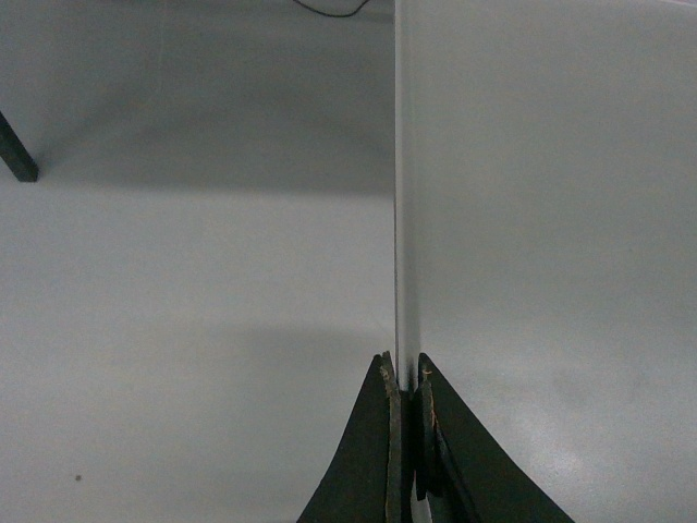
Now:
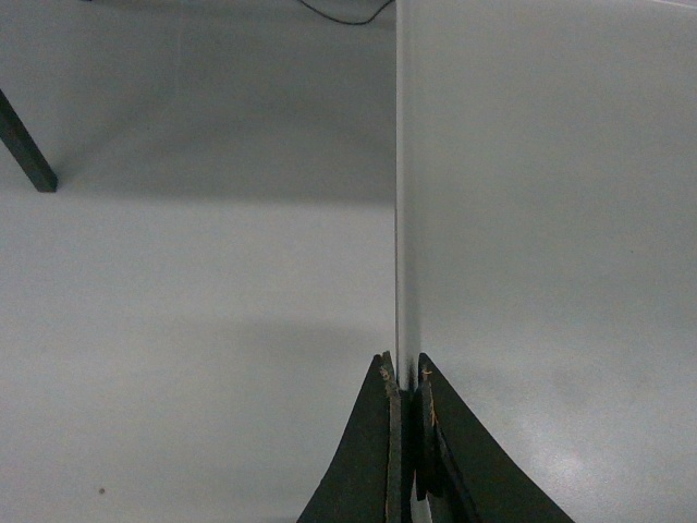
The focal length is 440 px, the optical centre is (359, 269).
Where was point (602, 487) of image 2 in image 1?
moved
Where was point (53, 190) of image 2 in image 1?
[34, 179]
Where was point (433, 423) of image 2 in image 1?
on the gripper
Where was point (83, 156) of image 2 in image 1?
[65, 148]
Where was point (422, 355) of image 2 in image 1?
on the gripper
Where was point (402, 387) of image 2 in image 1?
on the gripper
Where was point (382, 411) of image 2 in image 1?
on the gripper
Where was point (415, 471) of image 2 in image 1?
on the gripper
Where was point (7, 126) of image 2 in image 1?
out of view
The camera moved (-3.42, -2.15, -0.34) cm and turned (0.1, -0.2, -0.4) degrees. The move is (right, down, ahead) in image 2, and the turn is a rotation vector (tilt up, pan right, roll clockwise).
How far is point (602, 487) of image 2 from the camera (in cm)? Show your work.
Match in image 1: it moved, so can't triangulate
Depth by eye ~ 10.4 cm
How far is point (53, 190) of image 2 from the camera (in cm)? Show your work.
Match in image 1: (34, 179)
Lens distortion: small
Corrected for the turn = (34, 179) rotated by (-0.1, 0.2, 0.4) degrees = (37, 178)
Parallax in x = 37 - 53 = -16 px
Pixels from centre = 37 - 359 = -322 px
Depth = (focal length * move right - pixels from centre * move ahead) / parallax = (440 * (-3.42) - (-322) * (-0.34)) / (-16) = (-1504.8 - 109.48) / (-16) = -1614.28 / (-16) = 100.9 cm
